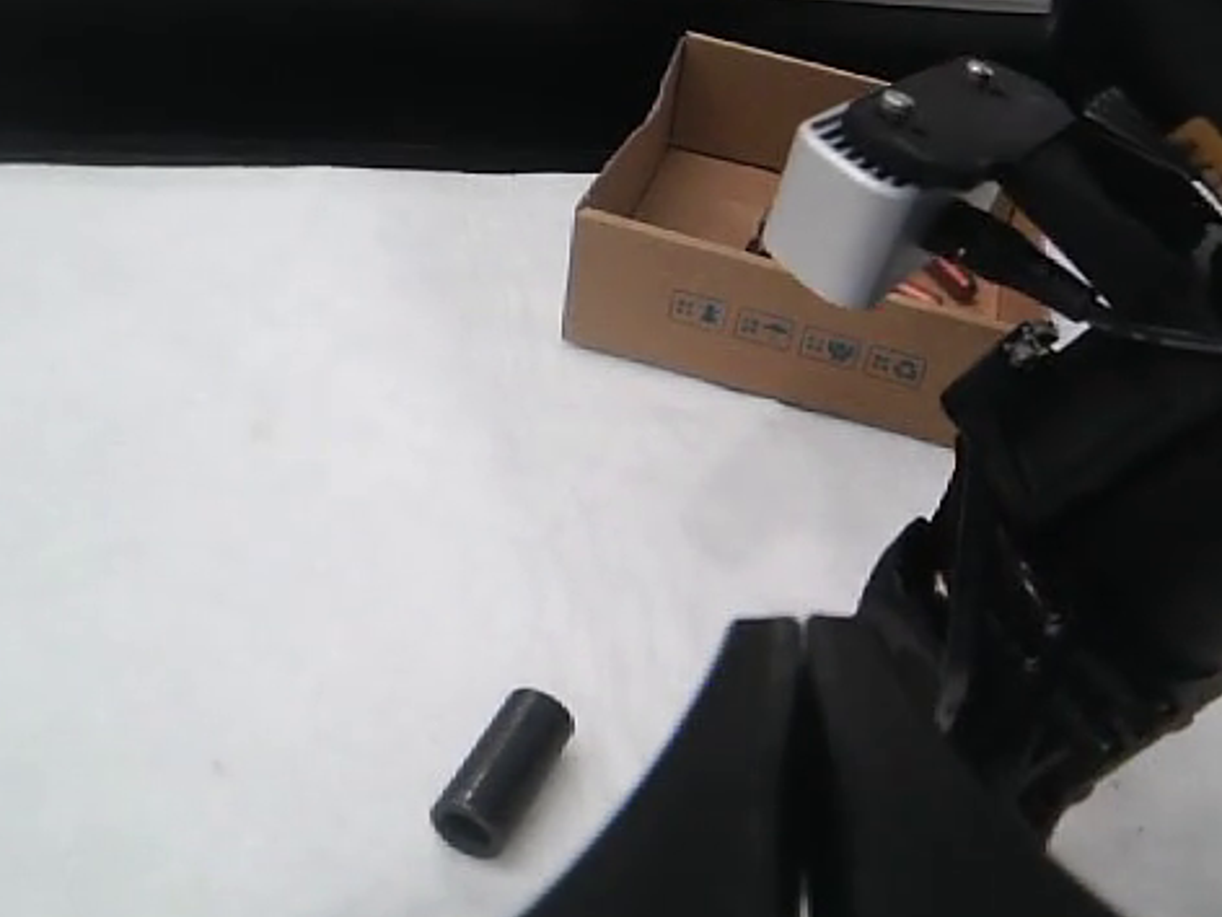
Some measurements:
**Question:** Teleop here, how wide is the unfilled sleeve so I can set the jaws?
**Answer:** 18 mm.

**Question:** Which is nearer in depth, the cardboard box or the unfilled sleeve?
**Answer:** The unfilled sleeve.

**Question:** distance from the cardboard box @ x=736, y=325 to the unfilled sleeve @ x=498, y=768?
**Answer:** 164 mm.

